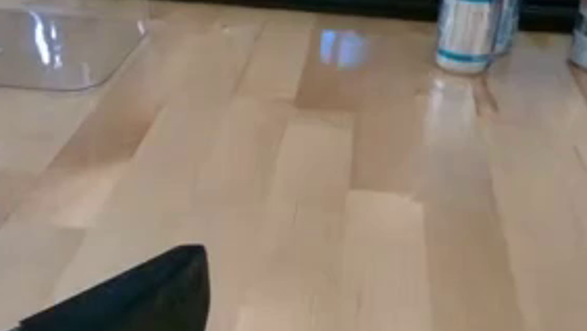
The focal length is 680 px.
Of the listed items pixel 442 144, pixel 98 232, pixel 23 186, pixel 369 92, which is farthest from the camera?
pixel 369 92

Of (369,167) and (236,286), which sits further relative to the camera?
(369,167)

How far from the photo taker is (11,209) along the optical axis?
0.40 m

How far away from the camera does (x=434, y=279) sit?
0.36 m

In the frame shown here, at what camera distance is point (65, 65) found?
1.716ft

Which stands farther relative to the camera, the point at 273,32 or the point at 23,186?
the point at 273,32

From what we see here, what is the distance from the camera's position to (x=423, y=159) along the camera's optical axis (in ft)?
1.51

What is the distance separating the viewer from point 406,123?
0.50 meters

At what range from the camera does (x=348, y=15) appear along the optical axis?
2.228ft

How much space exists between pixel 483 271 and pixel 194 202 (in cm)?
17.4

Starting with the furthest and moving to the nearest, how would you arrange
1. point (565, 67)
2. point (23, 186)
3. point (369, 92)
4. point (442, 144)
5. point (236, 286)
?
point (565, 67), point (369, 92), point (442, 144), point (23, 186), point (236, 286)

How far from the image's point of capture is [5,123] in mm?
486

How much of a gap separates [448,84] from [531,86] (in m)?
0.07

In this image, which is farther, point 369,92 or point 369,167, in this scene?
point 369,92

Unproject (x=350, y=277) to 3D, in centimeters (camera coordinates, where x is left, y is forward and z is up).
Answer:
(-3.1, 35.9, -6.0)

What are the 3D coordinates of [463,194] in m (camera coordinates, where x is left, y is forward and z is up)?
(-0.109, 0.425, -0.019)

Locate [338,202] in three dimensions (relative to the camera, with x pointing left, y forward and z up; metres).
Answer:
(-0.028, 0.415, -0.023)

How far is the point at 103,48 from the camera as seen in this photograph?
540 millimetres

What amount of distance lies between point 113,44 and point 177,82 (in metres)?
0.06

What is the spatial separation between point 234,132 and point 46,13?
0.16m

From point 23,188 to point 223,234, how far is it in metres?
0.13

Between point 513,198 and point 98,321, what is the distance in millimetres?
380

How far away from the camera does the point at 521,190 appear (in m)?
0.43
